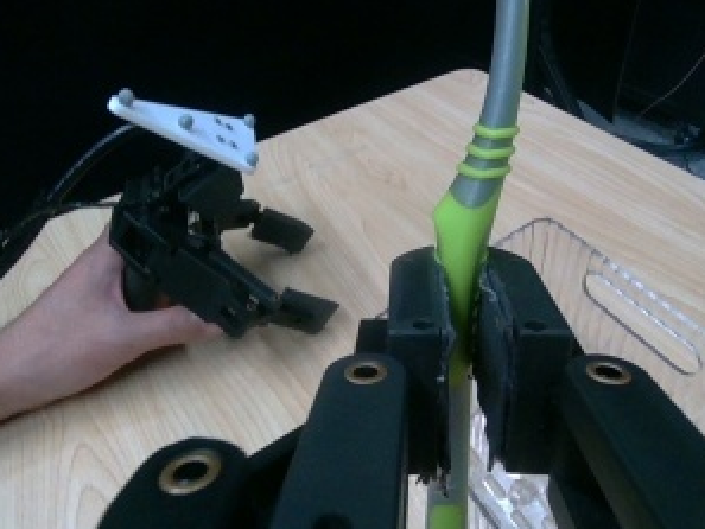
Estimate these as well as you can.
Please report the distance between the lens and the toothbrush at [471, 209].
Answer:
9.1 cm.
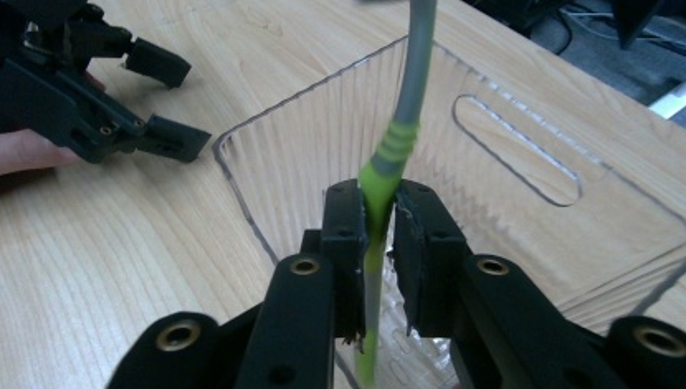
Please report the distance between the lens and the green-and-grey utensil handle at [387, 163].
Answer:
9.5 cm.
